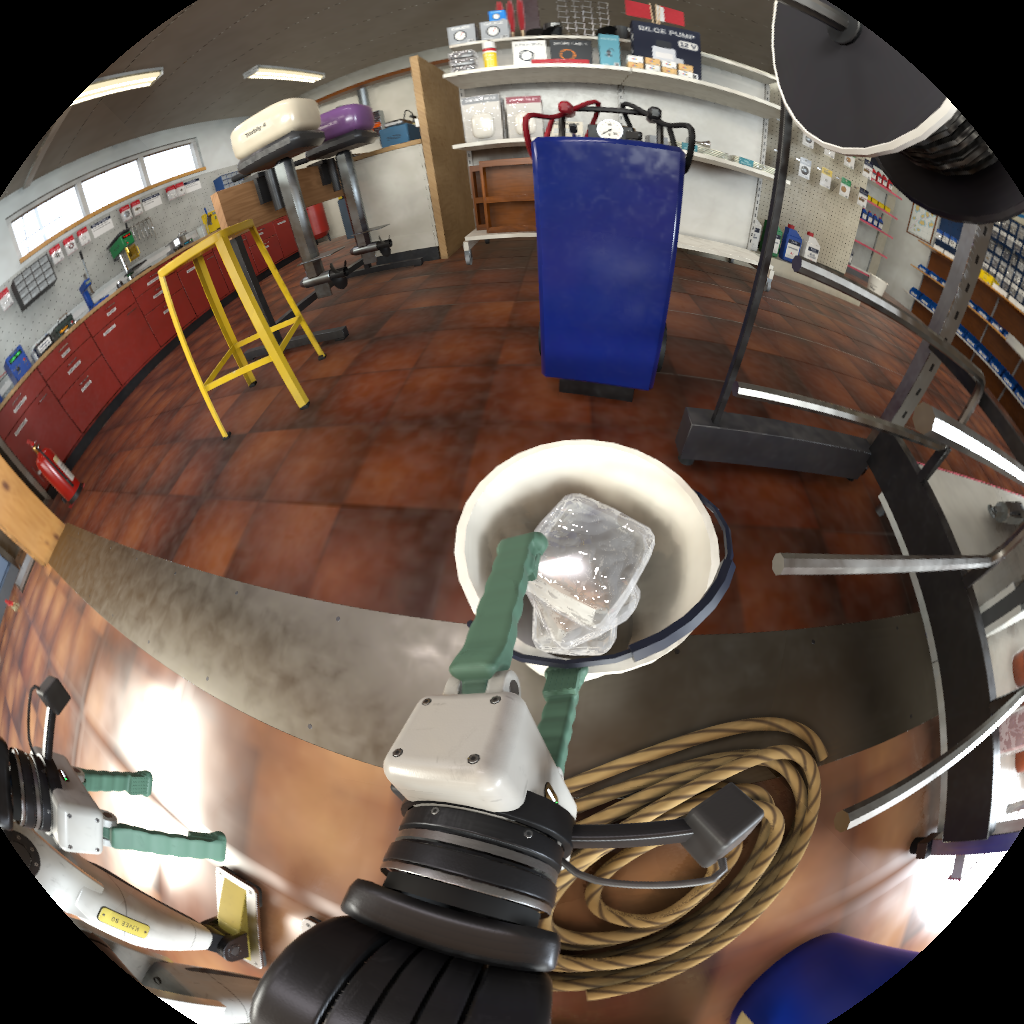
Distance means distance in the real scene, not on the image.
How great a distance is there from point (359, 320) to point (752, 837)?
210.0 cm

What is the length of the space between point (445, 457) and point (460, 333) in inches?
25.64

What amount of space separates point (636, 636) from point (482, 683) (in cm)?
44.7

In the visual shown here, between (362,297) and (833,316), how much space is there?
2.96m

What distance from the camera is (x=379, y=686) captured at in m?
0.52

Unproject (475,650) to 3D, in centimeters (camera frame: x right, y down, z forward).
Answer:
(-1.6, 5.9, 14.7)

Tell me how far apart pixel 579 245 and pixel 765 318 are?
1375mm

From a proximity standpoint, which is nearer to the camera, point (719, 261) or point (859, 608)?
point (859, 608)

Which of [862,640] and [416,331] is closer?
[862,640]

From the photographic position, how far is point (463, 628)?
580 millimetres

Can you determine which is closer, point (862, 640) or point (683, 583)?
point (683, 583)

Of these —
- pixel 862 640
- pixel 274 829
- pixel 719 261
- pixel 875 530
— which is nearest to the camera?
pixel 274 829

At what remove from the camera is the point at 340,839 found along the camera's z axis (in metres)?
0.36

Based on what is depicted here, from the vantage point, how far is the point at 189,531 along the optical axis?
2.483 feet

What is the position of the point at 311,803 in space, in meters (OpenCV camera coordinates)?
(-0.332, 0.482, 0.396)

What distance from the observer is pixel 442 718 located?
11.5 centimetres

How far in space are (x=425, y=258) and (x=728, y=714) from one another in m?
2.70

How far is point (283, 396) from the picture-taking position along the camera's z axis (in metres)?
1.09

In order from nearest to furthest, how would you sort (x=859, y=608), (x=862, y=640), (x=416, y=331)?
(x=862, y=640)
(x=859, y=608)
(x=416, y=331)

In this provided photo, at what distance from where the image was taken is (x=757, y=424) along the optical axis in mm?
645

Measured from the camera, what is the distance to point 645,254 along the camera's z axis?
1.848ft

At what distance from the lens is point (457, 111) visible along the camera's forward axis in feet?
4.90

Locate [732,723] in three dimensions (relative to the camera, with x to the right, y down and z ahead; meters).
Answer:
(0.343, 0.329, 0.423)
